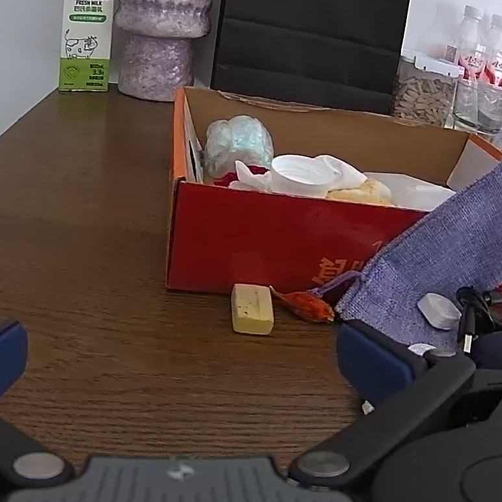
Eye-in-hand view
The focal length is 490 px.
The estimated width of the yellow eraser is 0.9 in.
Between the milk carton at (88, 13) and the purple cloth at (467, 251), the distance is 22.0 in.
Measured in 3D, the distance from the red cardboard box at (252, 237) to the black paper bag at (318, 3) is 18.2 in.
